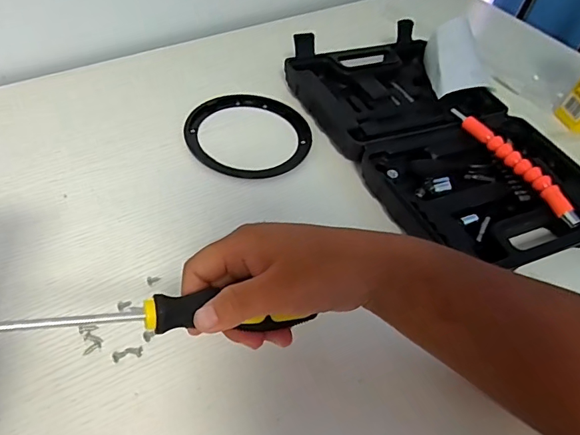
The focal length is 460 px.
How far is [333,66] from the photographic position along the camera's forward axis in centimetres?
58.2

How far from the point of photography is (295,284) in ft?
0.79

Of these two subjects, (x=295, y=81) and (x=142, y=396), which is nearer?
(x=142, y=396)

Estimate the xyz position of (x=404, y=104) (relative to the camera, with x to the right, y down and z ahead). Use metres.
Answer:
(0.133, -0.131, 0.568)

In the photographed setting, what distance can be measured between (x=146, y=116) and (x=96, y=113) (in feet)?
0.18

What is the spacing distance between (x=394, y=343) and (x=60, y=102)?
1.424ft

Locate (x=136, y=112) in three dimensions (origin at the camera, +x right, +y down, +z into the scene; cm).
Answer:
(-16.9, -11.4, 51.0)

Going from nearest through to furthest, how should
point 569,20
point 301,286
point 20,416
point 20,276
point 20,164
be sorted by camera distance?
point 301,286 < point 20,416 < point 20,276 < point 20,164 < point 569,20

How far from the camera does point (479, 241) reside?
0.42 meters

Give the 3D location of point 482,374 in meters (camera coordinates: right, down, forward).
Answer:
(0.120, 0.099, 0.289)

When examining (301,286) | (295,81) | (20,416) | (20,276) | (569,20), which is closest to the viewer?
(301,286)

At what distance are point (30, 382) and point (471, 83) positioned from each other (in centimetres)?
56.0

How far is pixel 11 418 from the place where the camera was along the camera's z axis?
0.28 metres

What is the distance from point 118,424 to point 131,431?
0.034 ft

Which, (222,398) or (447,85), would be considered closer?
(222,398)

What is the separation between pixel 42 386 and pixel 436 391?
10.79 inches

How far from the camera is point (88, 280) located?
1.170ft

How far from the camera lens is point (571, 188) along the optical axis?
0.50m

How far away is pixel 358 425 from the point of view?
30.5cm

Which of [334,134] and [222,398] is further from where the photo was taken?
[334,134]

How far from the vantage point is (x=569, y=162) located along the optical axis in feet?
1.65

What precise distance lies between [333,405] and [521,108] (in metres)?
0.51

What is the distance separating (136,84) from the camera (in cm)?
55.7
